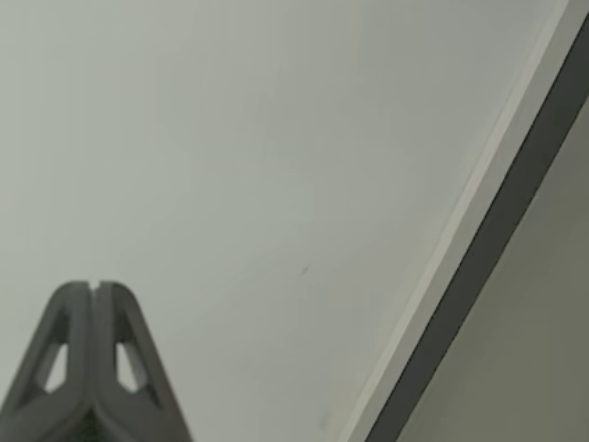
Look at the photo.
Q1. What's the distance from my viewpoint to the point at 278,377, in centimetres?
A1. 76.0

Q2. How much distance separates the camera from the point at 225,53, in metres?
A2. 0.574

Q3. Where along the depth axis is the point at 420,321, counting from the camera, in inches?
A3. 30.3

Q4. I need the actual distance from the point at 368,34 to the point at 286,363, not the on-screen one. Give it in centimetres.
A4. 34.9

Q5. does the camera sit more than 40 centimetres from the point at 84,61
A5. Yep

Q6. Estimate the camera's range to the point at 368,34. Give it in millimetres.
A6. 606

